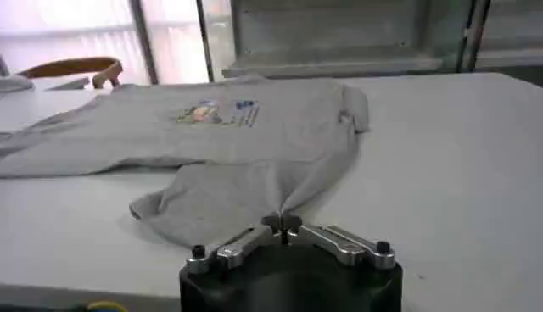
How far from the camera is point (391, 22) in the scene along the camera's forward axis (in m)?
1.373

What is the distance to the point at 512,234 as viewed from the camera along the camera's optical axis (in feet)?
0.666

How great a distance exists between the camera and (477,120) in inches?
15.41

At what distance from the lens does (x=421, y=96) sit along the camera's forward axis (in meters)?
0.509

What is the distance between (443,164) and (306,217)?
0.167 meters

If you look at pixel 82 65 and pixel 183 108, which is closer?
pixel 183 108

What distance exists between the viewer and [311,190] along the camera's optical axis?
265 millimetres

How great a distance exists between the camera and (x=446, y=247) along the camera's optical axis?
7.72 inches

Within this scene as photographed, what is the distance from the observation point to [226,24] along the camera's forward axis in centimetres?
149.2

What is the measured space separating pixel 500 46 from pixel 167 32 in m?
1.805

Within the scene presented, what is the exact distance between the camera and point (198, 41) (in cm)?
176.4

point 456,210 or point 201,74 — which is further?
point 201,74

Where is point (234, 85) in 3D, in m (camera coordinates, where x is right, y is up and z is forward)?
(-0.096, 0.181, 0.669)

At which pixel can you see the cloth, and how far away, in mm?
[254, 144], 368 mm

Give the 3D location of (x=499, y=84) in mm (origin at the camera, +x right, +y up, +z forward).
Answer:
(435, 149, 539)

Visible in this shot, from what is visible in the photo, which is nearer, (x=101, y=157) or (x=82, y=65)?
(x=101, y=157)

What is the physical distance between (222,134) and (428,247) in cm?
29.6

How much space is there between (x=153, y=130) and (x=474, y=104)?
20.21 inches
